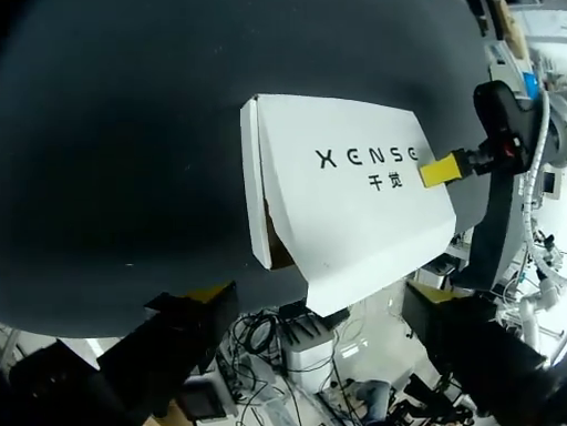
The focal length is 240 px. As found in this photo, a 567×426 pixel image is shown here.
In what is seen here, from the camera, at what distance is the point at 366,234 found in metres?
0.16

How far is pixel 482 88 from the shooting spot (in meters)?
0.16

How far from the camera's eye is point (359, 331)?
152.6cm

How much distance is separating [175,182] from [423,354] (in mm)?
3430

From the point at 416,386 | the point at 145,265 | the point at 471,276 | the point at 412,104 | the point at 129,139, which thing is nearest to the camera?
the point at 129,139

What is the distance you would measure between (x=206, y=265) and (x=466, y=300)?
8.16 inches

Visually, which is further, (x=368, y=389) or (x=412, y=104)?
(x=368, y=389)

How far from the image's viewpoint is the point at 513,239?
833 millimetres

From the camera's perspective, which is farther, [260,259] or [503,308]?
[503,308]

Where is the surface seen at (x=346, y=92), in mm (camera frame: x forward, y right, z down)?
(232, 67, -137)

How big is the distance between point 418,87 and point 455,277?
1173mm

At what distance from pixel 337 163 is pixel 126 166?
17.6 cm

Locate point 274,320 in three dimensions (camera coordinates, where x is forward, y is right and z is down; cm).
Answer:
(105.9, -6.0, 52.1)

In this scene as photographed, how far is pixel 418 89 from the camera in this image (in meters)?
0.28

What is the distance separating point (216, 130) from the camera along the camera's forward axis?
0.19 meters

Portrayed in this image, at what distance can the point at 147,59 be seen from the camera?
0.15 m

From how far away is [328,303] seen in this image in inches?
6.00

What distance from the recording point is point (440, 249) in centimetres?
20.6

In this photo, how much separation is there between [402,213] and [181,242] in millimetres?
196

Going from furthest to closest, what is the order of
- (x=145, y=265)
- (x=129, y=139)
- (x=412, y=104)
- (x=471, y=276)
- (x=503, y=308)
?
(x=503, y=308), (x=471, y=276), (x=412, y=104), (x=145, y=265), (x=129, y=139)

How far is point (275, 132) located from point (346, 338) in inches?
67.11

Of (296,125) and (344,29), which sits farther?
(344,29)

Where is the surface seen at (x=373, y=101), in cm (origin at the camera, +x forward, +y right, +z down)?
(24.9, 10.8, -13.9)
